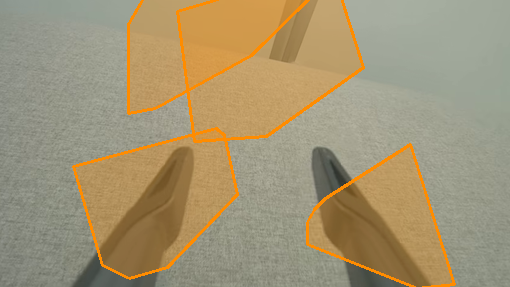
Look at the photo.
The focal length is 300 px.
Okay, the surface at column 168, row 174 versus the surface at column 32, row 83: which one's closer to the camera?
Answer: the surface at column 168, row 174
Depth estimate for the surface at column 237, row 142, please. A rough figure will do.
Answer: 23cm
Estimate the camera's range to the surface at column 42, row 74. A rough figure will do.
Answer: 24cm
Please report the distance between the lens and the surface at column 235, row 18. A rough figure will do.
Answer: 65cm
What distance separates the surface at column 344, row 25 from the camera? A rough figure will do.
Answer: 69cm
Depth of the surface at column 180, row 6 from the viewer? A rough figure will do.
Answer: 62cm
